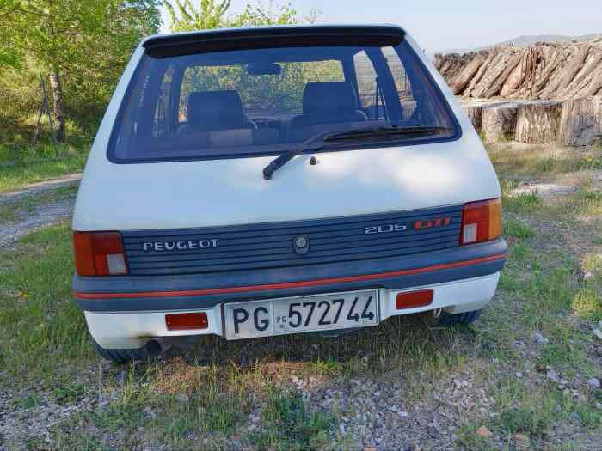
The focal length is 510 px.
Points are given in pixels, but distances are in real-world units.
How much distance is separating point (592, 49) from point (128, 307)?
9.59m

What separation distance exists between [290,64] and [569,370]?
2096 mm

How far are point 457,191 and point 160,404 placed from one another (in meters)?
1.63

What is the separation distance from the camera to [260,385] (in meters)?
2.45

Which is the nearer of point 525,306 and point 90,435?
point 90,435

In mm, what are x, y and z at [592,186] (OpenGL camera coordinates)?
(3202, 426, -5594)

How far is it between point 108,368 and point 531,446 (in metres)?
2.04

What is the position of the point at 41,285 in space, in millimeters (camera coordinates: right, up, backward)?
(-1899, -441, -3725)

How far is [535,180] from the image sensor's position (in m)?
6.20

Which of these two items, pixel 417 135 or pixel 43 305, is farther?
pixel 43 305

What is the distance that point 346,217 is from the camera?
2031mm

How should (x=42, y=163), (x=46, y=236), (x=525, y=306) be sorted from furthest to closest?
(x=42, y=163) → (x=46, y=236) → (x=525, y=306)

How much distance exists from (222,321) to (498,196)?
1.30 m

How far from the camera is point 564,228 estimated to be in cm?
455

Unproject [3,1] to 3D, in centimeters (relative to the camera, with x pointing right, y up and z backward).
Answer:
(-629, 474, -1074)

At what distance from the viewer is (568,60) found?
913cm

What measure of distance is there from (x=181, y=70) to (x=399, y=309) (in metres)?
1.71

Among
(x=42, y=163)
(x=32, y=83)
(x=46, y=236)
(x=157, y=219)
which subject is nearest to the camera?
(x=157, y=219)

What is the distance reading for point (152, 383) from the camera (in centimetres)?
249

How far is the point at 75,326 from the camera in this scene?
3.01m

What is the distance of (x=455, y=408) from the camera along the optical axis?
2.23 m

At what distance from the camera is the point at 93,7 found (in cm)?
1476
